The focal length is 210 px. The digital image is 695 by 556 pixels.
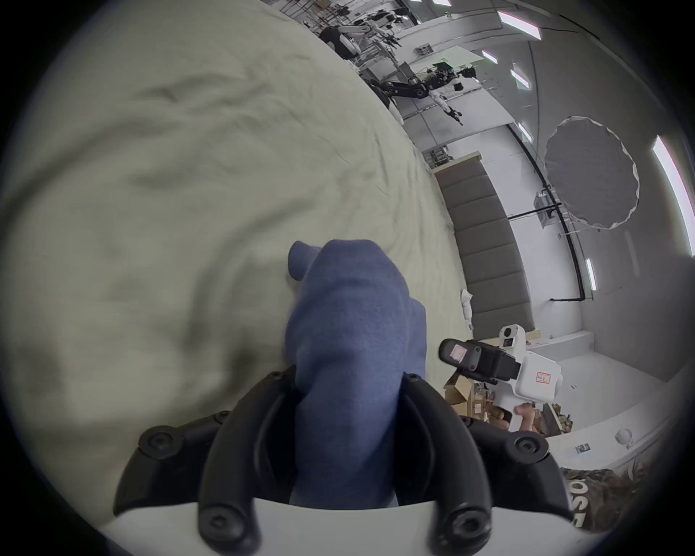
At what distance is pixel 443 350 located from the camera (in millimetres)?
246

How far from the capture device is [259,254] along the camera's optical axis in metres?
0.121

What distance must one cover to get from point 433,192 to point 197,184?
967 mm

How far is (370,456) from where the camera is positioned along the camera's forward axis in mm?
62

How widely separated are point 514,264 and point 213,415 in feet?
4.084

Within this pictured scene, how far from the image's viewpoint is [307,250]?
0.141 metres

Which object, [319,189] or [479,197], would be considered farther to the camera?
[479,197]

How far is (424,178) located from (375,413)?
0.943 m

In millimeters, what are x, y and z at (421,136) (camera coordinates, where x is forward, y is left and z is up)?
(2491, -1109, 2157)

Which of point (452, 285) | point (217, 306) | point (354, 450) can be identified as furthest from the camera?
point (452, 285)

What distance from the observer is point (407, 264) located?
32.4 cm

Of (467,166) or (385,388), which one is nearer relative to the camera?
(385,388)

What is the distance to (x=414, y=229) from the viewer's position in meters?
0.411

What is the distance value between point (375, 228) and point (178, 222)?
0.220 metres

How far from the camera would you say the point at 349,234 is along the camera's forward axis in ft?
0.678

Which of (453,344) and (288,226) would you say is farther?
(453,344)

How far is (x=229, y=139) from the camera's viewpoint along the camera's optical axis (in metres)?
0.113

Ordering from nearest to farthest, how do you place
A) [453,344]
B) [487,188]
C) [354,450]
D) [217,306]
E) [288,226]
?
[354,450] < [217,306] < [288,226] < [453,344] < [487,188]

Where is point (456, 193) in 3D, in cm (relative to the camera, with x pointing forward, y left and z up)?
(111.3, -68.9, 54.0)

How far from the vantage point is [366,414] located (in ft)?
0.226

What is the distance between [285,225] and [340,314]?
3.48 inches

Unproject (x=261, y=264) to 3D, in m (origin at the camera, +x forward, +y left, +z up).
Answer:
(0.122, 0.054, 0.009)

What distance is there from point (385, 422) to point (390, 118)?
37.81 inches
